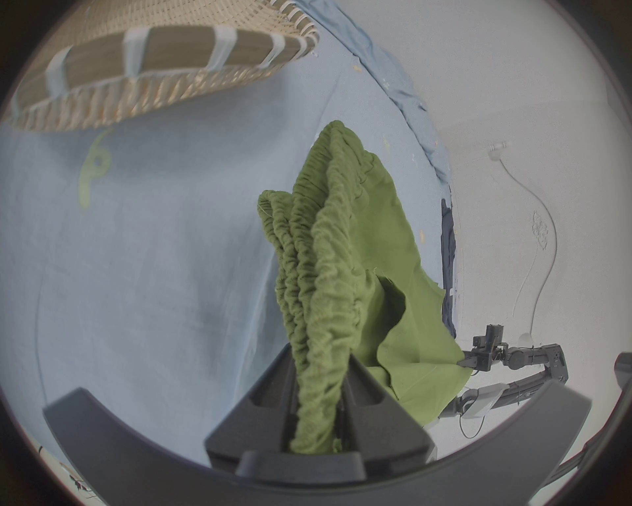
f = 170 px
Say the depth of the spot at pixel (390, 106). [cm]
Somewhere near 39.1 centimetres.
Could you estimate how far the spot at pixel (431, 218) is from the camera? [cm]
It's about 46.6 centimetres away.
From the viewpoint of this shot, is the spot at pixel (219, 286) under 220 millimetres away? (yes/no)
yes
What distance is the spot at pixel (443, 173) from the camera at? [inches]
It's 27.1 inches away.
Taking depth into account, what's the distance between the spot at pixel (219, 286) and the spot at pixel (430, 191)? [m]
Close to 0.675 metres.
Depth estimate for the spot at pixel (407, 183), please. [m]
Roughly 0.344 metres.
